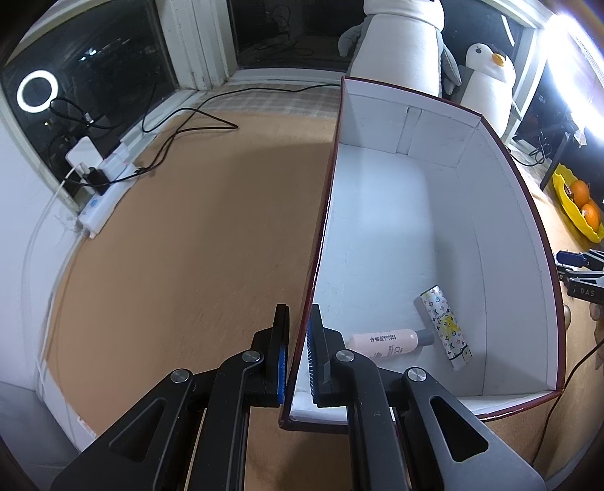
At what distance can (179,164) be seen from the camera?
0.29 meters

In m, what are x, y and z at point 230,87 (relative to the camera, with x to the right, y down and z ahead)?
(-0.157, -0.379, 0.426)

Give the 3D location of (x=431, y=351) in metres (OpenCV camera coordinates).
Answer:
(0.117, 0.088, 0.167)

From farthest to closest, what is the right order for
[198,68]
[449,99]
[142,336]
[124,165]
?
[198,68]
[449,99]
[124,165]
[142,336]

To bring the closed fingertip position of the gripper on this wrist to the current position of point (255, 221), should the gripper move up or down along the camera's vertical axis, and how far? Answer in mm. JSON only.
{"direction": "up", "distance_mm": 66}

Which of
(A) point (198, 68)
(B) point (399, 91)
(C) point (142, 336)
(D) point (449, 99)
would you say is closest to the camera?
(C) point (142, 336)

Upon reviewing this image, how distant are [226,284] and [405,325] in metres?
0.17

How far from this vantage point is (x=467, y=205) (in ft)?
0.79

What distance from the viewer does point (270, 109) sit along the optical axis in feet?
1.17

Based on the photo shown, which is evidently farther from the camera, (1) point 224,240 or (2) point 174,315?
(1) point 224,240

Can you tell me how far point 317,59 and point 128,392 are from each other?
660 mm

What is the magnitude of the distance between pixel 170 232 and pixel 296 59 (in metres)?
0.47

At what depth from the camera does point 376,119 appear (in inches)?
9.75

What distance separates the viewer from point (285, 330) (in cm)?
9.5

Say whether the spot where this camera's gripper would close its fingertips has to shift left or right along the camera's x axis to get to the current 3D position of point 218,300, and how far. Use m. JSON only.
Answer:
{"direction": "left", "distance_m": 0.072}

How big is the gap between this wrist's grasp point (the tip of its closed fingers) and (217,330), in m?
0.10

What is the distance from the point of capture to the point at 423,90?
26.6 cm

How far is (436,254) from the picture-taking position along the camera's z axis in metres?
0.21

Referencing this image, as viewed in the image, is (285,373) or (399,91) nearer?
(285,373)

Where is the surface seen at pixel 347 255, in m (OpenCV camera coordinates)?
(0.045, 0.004, 0.213)

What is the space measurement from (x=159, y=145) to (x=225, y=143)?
5.57 inches

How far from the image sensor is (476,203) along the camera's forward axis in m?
0.22

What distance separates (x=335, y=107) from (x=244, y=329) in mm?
380

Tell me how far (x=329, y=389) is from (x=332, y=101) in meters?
0.45

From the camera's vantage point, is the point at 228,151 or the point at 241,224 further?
the point at 228,151

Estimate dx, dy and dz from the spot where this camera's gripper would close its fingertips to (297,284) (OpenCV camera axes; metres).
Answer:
(0.000, -0.005, 0.073)

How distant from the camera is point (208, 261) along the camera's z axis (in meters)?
0.22
